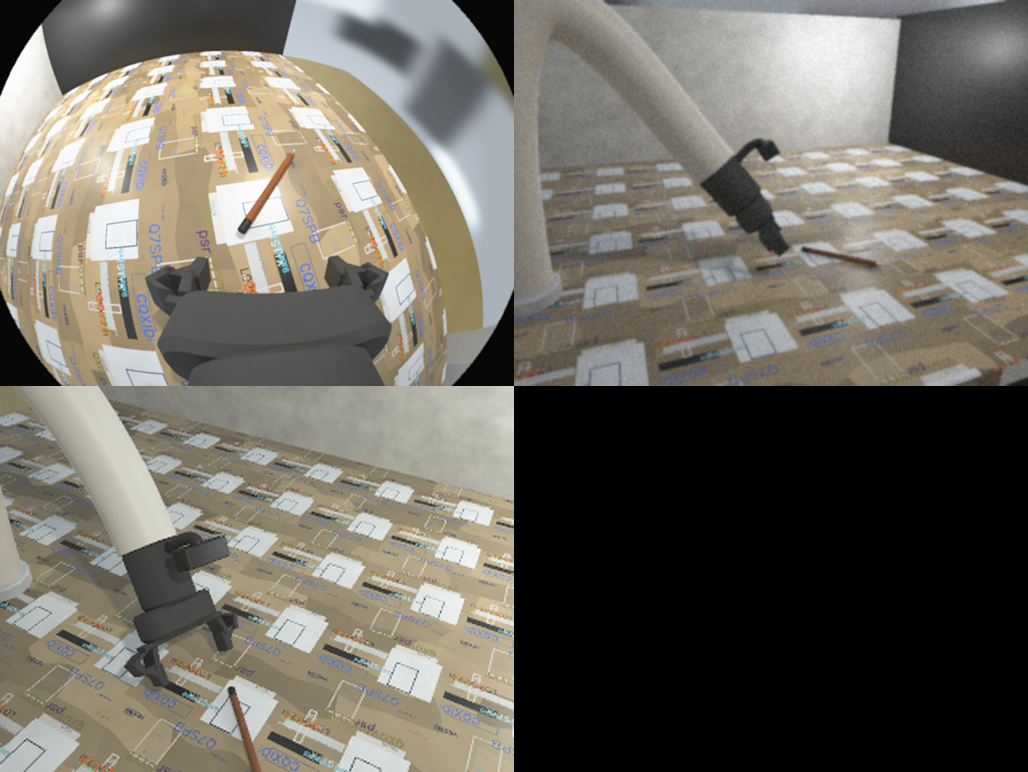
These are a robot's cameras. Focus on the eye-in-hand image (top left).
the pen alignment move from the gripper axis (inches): left 0.0, then up 1.9
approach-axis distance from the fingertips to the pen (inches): 2.6
